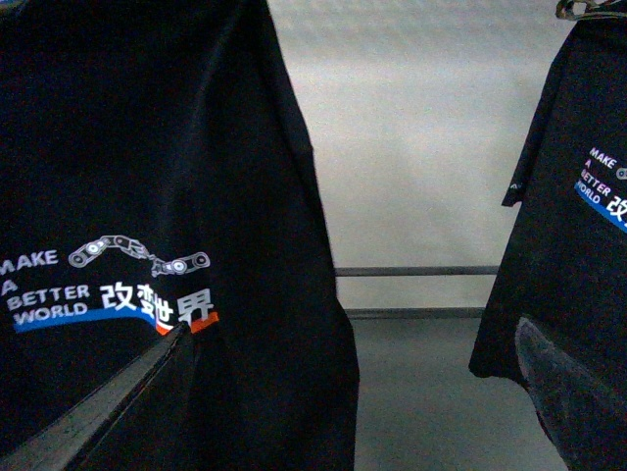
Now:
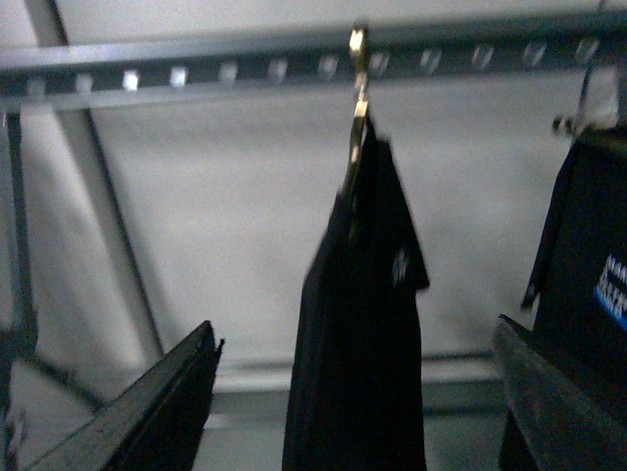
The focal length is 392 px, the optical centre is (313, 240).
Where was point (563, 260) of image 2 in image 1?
[549, 155]
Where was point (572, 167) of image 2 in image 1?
[569, 54]
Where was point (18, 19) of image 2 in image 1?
out of view
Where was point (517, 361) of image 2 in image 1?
on the gripper
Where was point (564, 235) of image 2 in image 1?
[553, 129]
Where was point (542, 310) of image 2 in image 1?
[523, 214]
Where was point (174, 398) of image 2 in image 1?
on the gripper
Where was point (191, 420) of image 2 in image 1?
on the gripper
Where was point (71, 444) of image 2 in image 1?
on the gripper
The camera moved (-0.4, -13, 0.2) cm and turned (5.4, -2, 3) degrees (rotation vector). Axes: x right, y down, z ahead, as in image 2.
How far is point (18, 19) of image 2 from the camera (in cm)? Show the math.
Match in image 1: out of view, so can't triangulate
Depth by eye ≈ 89.7 cm
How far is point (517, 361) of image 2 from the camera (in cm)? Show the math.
Match in image 1: it moves with the camera, so can't triangulate
Depth by eye ≈ 8.6 cm
